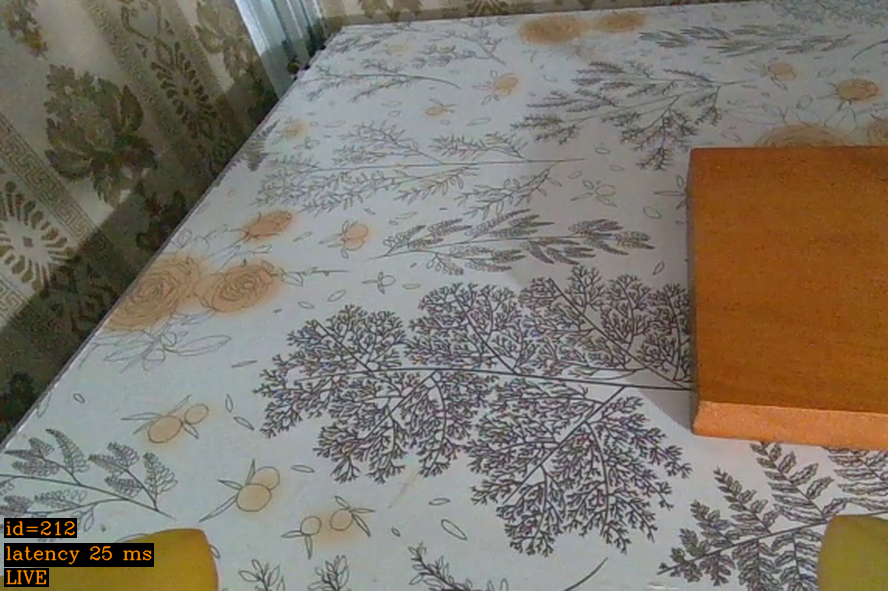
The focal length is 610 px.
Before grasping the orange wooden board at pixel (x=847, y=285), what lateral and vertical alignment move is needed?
Right by 10.2 centimeters, up by 0.5 centimeters

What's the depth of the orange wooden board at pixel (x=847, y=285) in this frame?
18.1 centimeters

